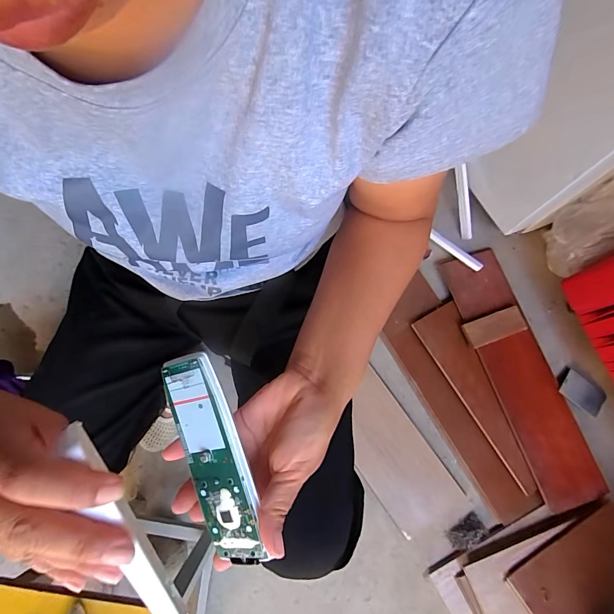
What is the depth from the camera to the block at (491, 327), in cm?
86.3
